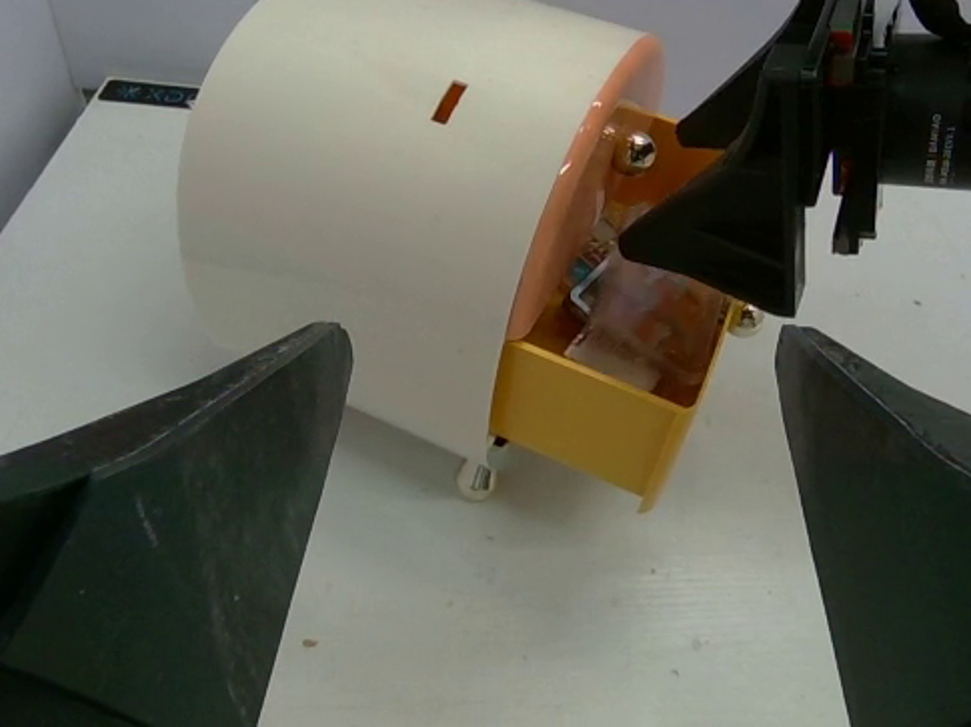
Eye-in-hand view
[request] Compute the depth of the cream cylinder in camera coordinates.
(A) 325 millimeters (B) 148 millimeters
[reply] A
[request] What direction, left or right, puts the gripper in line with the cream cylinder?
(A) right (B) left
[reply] B
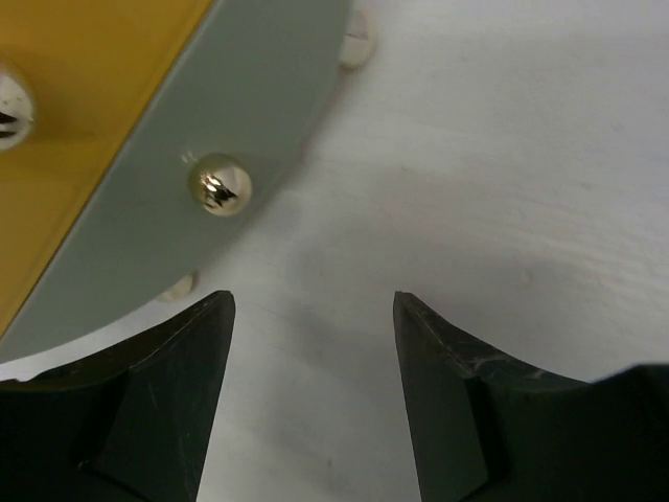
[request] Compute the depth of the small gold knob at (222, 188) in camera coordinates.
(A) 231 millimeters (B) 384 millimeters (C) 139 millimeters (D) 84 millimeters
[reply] C
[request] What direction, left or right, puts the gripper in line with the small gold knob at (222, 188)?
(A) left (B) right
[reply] A
